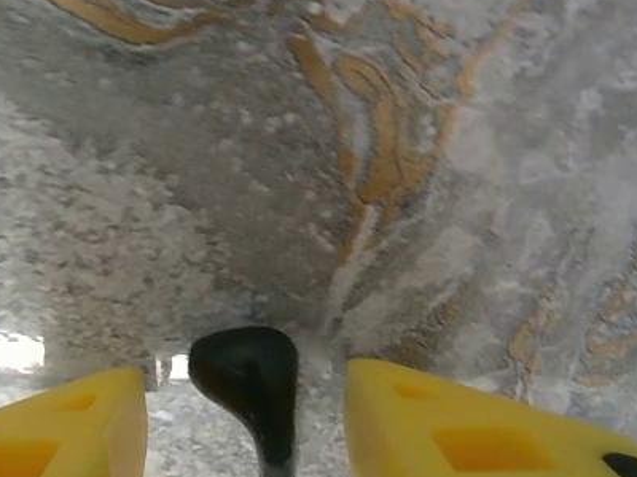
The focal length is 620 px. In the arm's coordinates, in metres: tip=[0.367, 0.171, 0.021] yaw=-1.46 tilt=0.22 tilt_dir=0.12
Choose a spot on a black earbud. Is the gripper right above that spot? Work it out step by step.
Black earbud: at (244, 368)
Going straight down, the gripper lands at: (244, 393)
Offset right in the image ≈ 0.000 m
Offset up in the image ≈ 0.004 m
Image right, in the arm's axes = (cos(yaw), sin(yaw)) = (cos(-1.46), sin(-1.46)) = (0.111, -0.994)
Image up, in the arm's axes = (-sin(yaw), cos(yaw)) = (0.994, 0.111)
Move = offset right · image right + offset up · image up = 0.000 · (0.111, -0.994) + 0.004 · (0.994, 0.111) = (0.004, 0.000) m
New position = tip + move = (0.367, 0.171) + (0.004, 0.000) = (0.371, 0.171) m
Distance to move = √(0.004² + 0.000²) = 0.004 m
Lined up (within 0.02 m)? 0.004 < 0.02, so yes
